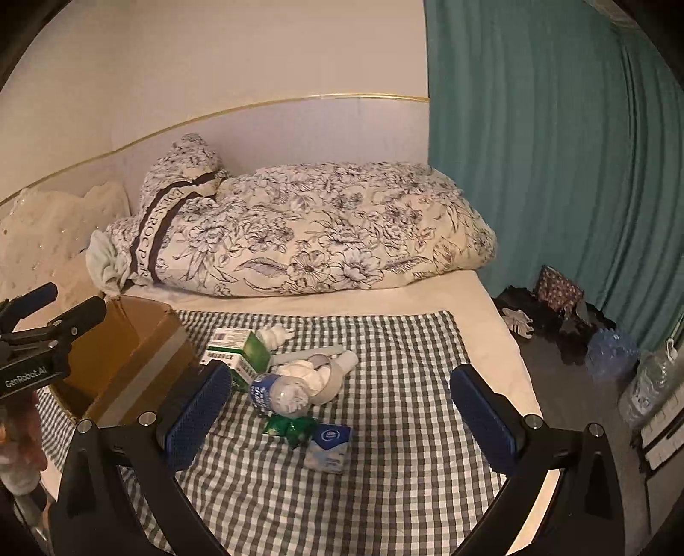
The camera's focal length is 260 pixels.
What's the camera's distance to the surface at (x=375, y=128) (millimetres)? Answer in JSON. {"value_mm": 1076}
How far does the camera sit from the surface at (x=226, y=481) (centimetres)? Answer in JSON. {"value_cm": 27.8}
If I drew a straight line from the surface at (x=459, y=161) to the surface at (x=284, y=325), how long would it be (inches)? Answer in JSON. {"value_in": 46.0}
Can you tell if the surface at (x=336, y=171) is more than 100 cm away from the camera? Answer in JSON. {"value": false}
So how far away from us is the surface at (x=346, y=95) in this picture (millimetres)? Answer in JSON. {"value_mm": 998}
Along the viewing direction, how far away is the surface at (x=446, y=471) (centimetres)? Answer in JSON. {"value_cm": 27.8}
